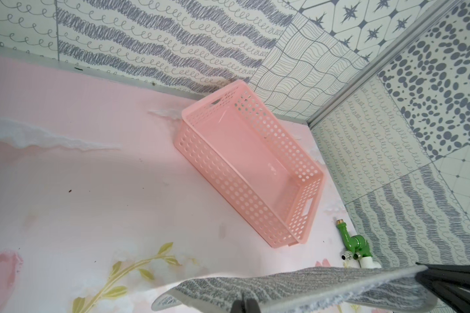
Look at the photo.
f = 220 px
Seen from the wrist camera, is moving the pink basket at x=233, y=139 toward the green tap fitting a move to the right or to the left?
Answer:
right
Is the pink basket at x=233, y=139 narrow enough to fit between fingers with a 0.7 metres opening?
Answer:
Yes
relative to the pink basket at x=233, y=139, is the green tap fitting down or up in the photo
Answer:
down
